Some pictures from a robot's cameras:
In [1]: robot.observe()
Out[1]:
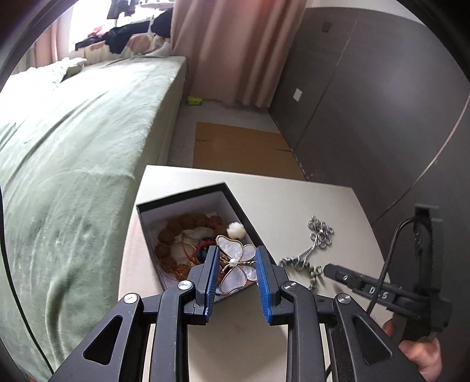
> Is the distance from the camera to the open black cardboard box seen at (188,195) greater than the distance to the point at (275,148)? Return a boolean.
False
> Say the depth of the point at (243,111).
Approximately 143.4 cm
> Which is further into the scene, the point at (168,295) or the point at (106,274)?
The point at (106,274)
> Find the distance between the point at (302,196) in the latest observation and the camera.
Approximately 30.5 cm
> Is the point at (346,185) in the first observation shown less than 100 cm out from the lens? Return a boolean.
True
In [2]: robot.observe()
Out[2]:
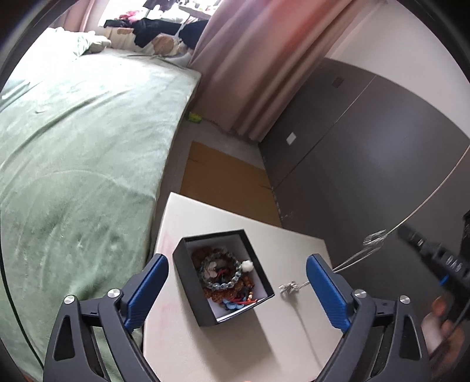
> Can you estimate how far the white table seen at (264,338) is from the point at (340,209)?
Approximately 75.4 cm
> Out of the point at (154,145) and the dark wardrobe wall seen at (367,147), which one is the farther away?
The dark wardrobe wall seen at (367,147)
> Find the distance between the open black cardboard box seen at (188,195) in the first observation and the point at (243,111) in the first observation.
Approximately 148.4 cm
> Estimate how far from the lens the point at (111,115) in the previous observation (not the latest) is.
Approximately 34.3 cm
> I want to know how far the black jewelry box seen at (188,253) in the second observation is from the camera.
Approximately 20.2 cm
